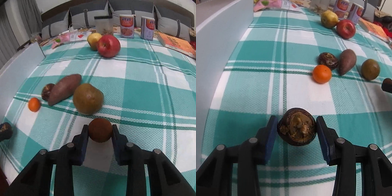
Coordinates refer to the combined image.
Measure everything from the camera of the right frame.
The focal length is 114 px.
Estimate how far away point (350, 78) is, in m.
0.22
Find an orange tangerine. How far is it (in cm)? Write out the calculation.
Position in the image: (321, 73)
Opposite edges: (312, 70), (330, 79)
Span in pixels = sqrt((330 - 312)^2 + (79 - 70)^2) = 20 px
Physical span ≈ 3.4 cm
Distance from the camera = focal length * physical span / span in pixels = 114 * 3.4 / 20 = 19.4 cm
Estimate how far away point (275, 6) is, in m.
0.37
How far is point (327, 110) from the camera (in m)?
0.17
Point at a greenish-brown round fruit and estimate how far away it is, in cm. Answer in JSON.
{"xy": [370, 69], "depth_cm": 20.7}
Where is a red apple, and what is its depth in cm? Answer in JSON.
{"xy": [345, 28], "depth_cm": 30.2}
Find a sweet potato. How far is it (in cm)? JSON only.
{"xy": [346, 61], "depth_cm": 20.9}
